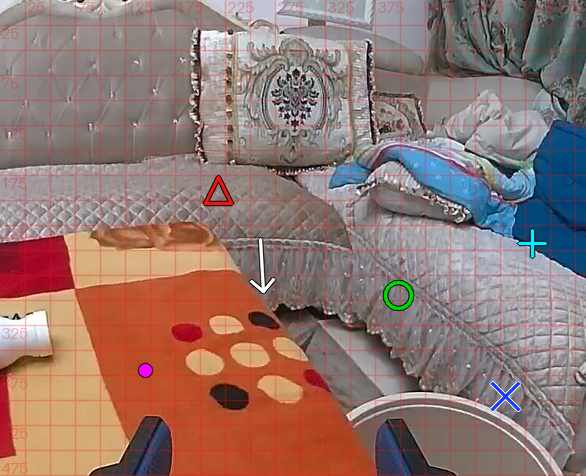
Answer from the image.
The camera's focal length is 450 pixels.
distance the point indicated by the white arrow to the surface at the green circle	38.9 cm
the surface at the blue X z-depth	75.7 cm
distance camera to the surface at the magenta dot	34.8 cm
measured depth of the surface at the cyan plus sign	107.3 cm
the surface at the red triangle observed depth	125.0 cm
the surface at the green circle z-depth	113.0 cm
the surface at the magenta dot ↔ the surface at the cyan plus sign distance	104.6 cm
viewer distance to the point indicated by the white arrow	129.3 cm
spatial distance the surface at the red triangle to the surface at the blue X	89.2 cm
